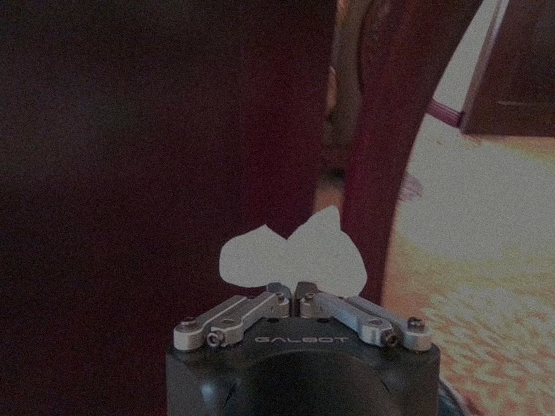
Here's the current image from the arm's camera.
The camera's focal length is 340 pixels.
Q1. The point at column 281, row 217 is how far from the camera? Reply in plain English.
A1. From the viewpoint of this photo, the point at column 281, row 217 is 0.79 meters away.

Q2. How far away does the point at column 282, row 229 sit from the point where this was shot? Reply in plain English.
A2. The point at column 282, row 229 is at a depth of 0.80 meters.

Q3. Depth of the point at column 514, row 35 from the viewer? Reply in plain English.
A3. The range from the camera to the point at column 514, row 35 is 1.62 meters.

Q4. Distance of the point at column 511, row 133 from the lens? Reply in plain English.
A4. From where the picture was taken, the point at column 511, row 133 is about 1.89 meters away.

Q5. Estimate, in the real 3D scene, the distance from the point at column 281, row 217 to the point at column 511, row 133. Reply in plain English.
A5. The straight-line distance between the point at column 281, row 217 and the point at column 511, row 133 is 1.79 meters.

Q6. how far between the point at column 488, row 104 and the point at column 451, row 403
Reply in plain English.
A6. Measured point to point, the point at column 488, row 104 and the point at column 451, row 403 are 1.91 meters apart.

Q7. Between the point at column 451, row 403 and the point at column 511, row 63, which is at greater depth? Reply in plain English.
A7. Ranking the point at column 451, row 403 and the point at column 511, row 63 by depth, the farther comes out as the point at column 511, row 63.

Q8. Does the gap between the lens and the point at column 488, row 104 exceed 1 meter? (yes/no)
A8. yes

